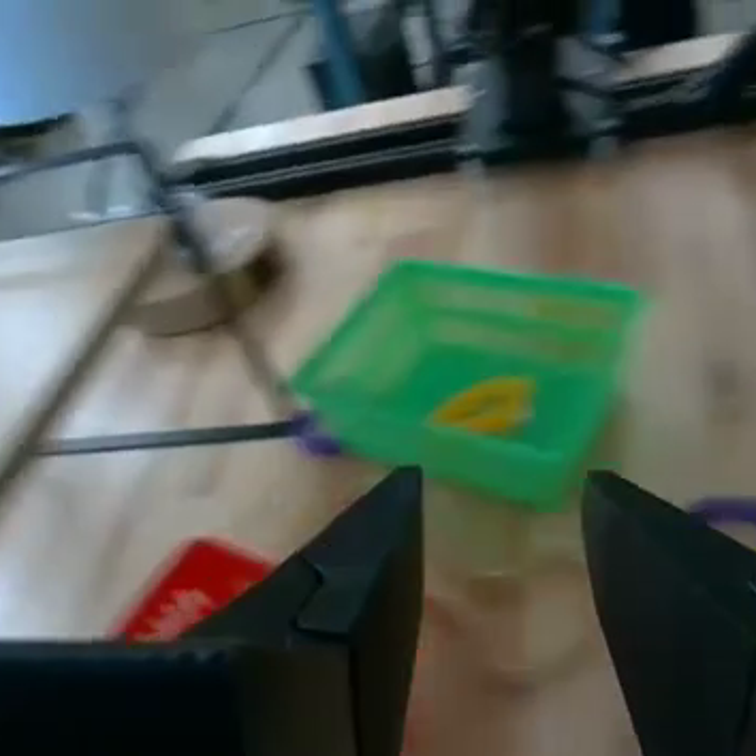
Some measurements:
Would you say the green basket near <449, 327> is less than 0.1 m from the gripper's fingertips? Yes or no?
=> No.
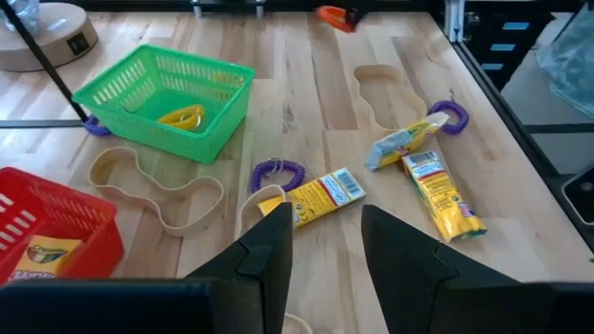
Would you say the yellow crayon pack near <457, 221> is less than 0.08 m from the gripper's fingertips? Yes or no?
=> No.
